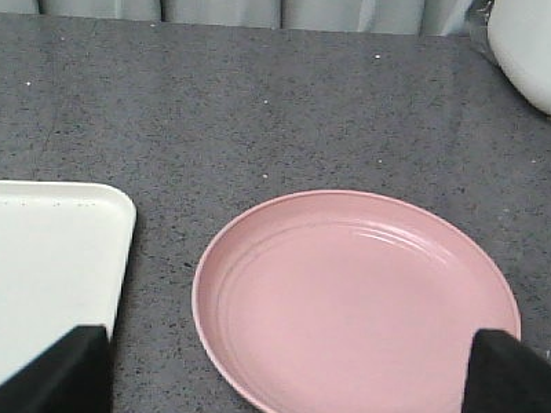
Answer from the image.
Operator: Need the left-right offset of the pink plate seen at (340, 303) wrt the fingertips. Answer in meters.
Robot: 0.035 meters to the right
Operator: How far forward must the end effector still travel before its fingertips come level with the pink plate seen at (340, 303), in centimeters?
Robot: 28.2 centimeters
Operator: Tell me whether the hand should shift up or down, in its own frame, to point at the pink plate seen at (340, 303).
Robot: down
